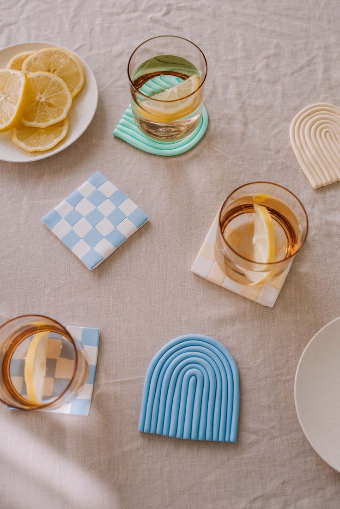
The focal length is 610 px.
Q: Depth estimate for the blue and white checkered coaster seen at 95,220, please.
1: 13.0 inches
2: 24.7 inches
A: 2
Q: Are the camera and the lemon wedge in glass seen at 262,245 separated by more than 32 inches?
1: No
2: Yes
A: 1
Q: Please estimate how far the beige and white checkered coaster seen at 221,279 lies from the lemon wedge in glass seen at 262,245.
1: 2.4 inches
2: 1.3 inches
3: 4.5 inches
A: 1
Q: Please tell me the depth of point 197,185 as seen from the camera.
1: 6.3 inches
2: 25.1 inches
3: 12.6 inches
4: 50.1 inches
A: 2
Q: How far would I have to move to get from the blue and white checkered coaster seen at 95,220 to the clear drinking glass seen at 162,76 in a straight line?
1: 11.2 inches
2: 6.7 inches
3: 3.9 inches
A: 2
Q: The beige and white checkered coaster seen at 221,279 — depth?
1: 23.8 inches
2: 13.9 inches
A: 1
Q: Let me check the distance from the blue arch coaster seen at 191,391 to the mint green arch coaster seen at 148,143.
1: 19.6 inches
2: 10.2 inches
3: 37.6 inches
4: 5.3 inches
A: 2
Q: Let me know the depth of the mint green arch coaster seen at 148,143.
1: 75.7 inches
2: 43.9 inches
3: 25.4 inches
A: 3
